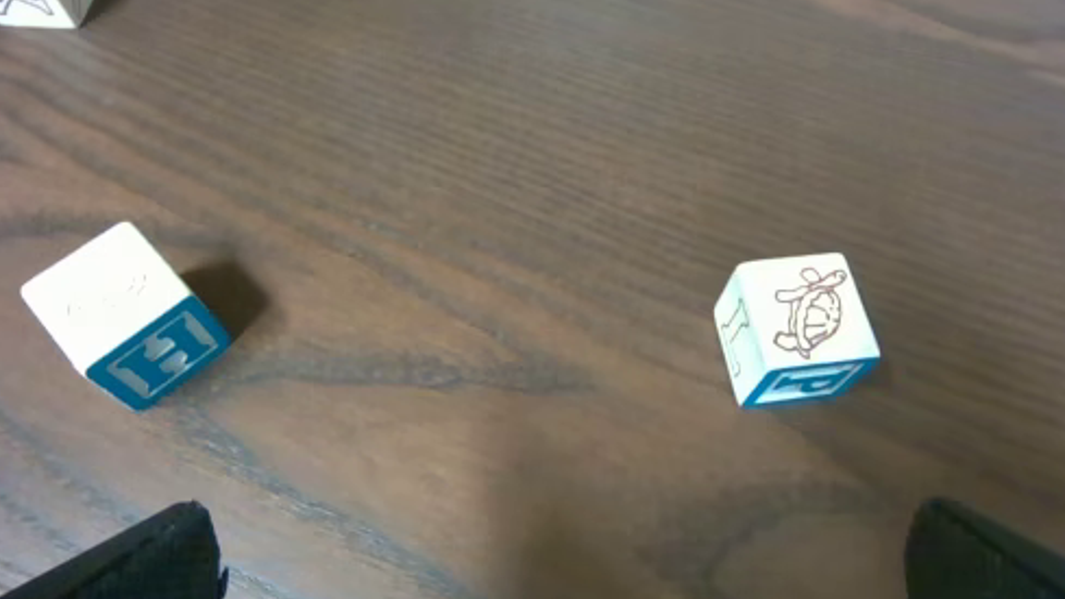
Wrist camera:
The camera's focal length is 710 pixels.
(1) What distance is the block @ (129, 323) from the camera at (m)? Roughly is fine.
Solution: 0.17 metres
